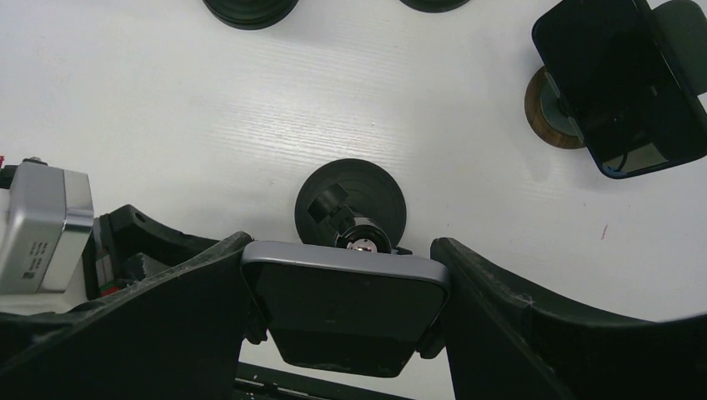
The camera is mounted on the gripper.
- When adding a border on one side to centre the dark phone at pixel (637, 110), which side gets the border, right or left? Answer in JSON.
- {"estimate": "right"}
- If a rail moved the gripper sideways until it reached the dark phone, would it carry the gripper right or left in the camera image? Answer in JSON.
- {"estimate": "right"}
